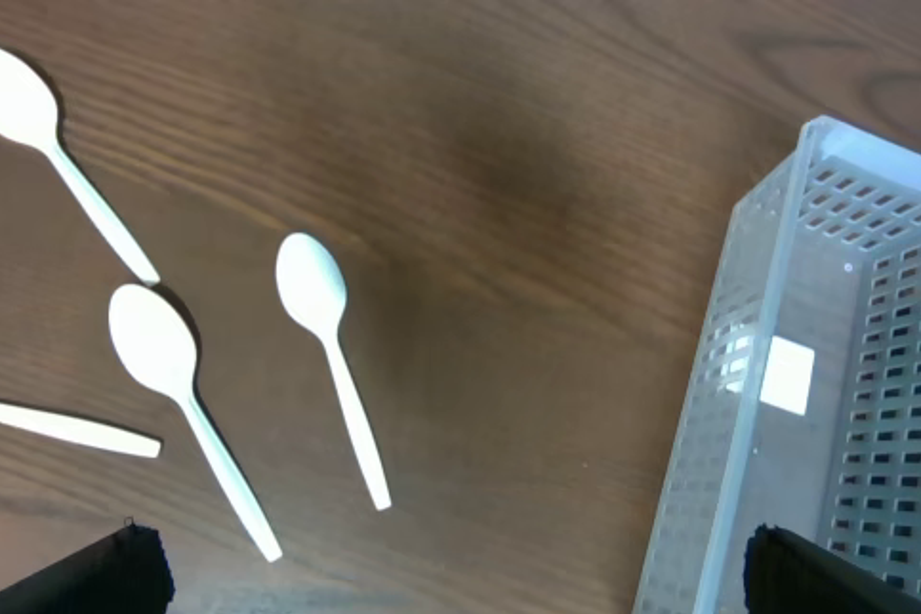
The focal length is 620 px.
Input: How much distance separates the camera from the white perforated container at (836,422) (millimeters)? Roughly is fine.
Output: 395
Input: If you want to line up with the white perforated container at (836,422), is it a left or a right move?
Output: right
